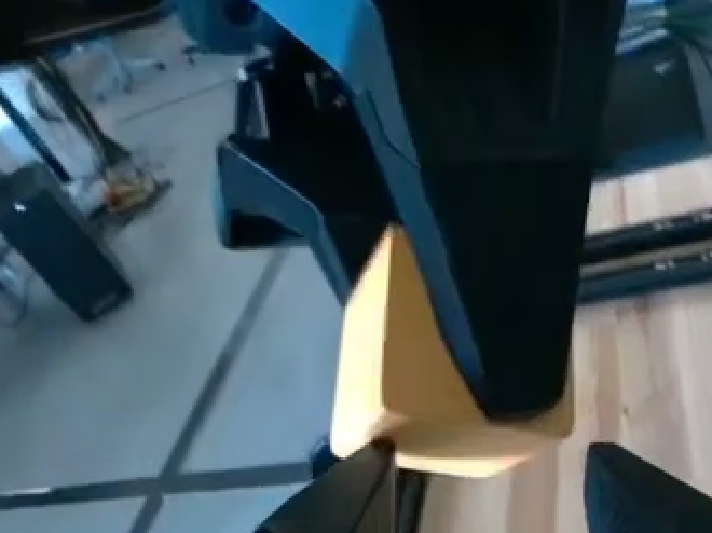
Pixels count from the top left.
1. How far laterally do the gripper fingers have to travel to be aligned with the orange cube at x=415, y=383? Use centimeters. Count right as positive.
-1.3
